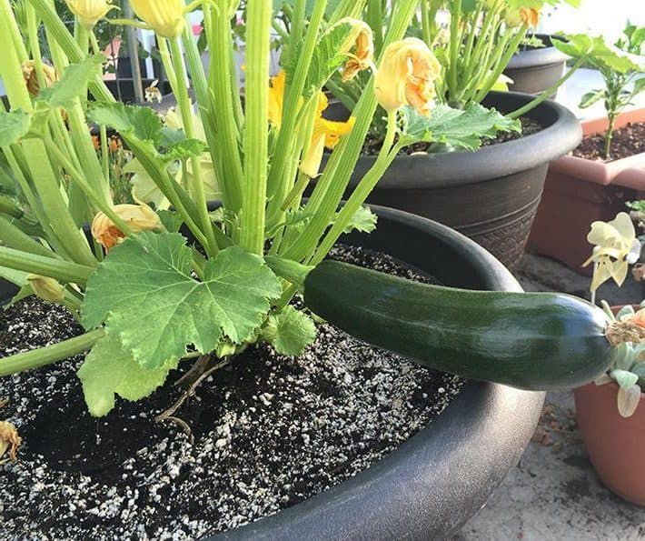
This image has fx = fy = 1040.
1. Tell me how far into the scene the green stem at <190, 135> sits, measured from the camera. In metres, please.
0.941 m.
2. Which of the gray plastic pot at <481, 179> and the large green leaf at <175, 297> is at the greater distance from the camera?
The gray plastic pot.
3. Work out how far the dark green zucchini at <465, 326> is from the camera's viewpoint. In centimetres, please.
90.2 cm.
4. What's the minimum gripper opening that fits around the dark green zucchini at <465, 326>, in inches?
2.8 in.
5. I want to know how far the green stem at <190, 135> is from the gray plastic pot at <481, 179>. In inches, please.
23.2 in.
